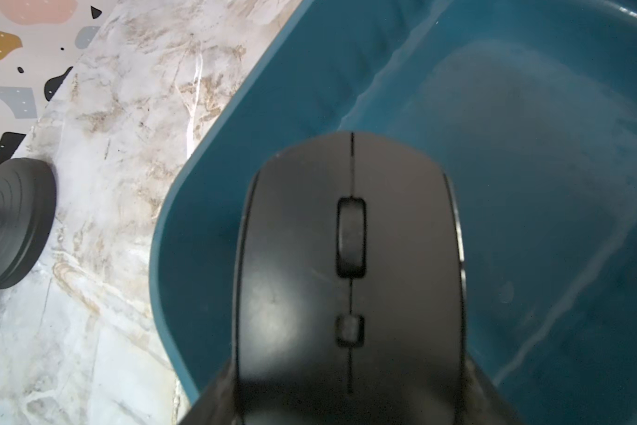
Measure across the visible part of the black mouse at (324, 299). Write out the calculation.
Physical span ≈ 4.9 cm
Edge pixels: (235, 299), (463, 299)
Span in pixels = 463 - 235 = 228 px
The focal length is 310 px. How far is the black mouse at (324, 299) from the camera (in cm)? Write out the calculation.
Distance from the camera = focal length × physical span / span in pixels = 310 × 4.9 / 228 = 6.7 cm
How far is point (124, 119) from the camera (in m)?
0.28
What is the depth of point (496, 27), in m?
0.17
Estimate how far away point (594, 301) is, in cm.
12.6
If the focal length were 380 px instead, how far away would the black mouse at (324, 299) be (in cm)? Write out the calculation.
Distance from the camera = focal length × physical span / span in pixels = 380 × 4.9 / 228 = 8.2 cm
